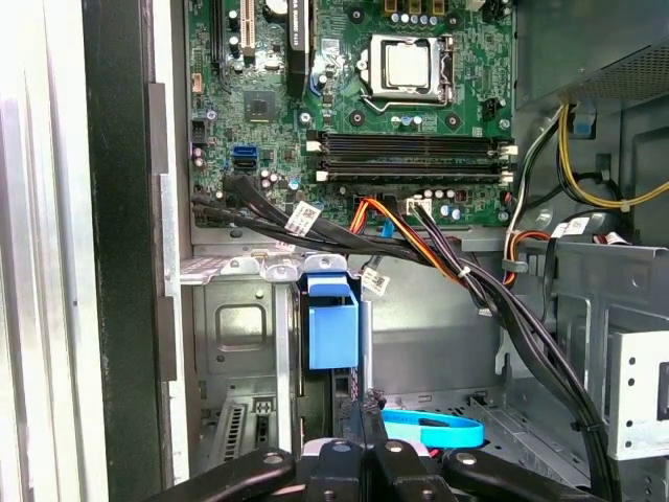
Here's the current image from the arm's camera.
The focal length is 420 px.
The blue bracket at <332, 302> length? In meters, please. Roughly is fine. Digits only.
0.04
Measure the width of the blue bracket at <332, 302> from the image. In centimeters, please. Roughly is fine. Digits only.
2
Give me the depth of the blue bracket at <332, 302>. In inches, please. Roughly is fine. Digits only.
7
